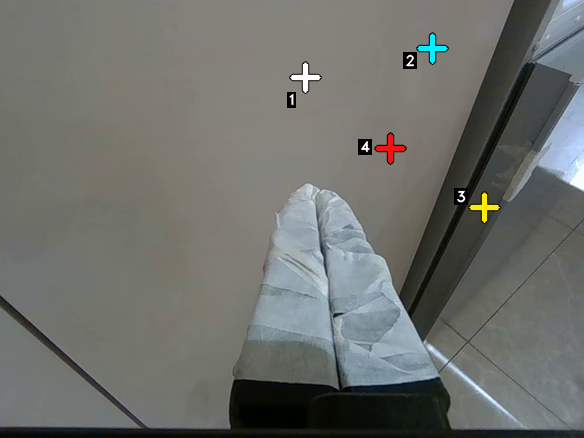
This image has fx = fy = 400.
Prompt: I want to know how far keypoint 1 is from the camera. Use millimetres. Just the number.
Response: 266

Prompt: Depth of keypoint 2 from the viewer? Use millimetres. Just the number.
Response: 365

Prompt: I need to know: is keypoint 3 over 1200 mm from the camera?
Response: no

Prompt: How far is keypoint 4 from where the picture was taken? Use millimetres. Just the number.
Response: 426

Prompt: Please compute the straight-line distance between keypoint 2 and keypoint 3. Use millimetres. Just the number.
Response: 350

